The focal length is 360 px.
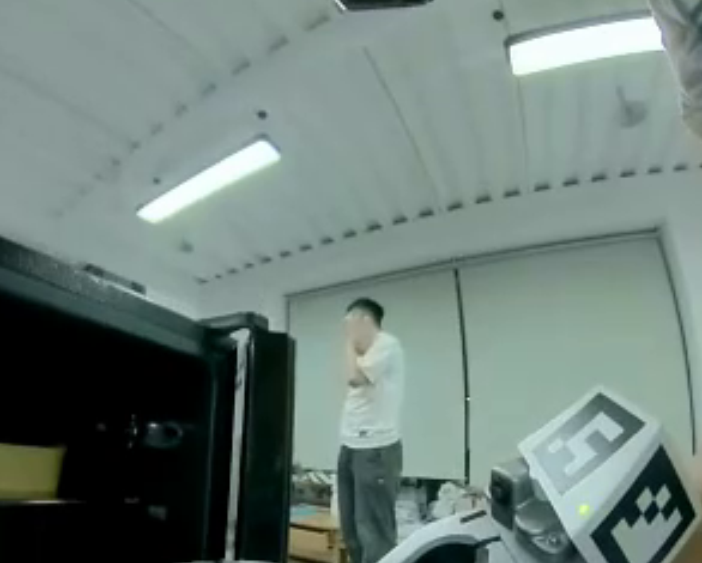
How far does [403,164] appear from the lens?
271.1cm

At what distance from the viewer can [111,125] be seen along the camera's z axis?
1953mm

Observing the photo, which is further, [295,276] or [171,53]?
[295,276]

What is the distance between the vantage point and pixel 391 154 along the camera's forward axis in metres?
2.617

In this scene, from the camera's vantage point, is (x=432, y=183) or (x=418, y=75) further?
(x=432, y=183)

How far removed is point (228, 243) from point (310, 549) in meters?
2.716

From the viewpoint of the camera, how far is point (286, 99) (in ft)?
6.833

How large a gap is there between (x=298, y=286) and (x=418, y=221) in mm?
1242

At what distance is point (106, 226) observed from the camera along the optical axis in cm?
277.6

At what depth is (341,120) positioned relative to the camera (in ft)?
7.522

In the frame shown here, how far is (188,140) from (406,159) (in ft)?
4.751

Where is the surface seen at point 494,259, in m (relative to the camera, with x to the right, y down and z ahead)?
(1.216, -0.207, 3.262)

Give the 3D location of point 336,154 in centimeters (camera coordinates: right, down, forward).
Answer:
(-7.1, -85.7, 255.1)

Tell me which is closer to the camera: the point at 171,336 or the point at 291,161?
the point at 171,336

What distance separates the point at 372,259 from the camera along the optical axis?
11.222 ft

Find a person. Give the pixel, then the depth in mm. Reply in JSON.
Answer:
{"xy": [372, 420], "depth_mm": 1773}

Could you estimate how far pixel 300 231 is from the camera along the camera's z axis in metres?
3.342

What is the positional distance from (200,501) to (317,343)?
130.86 inches
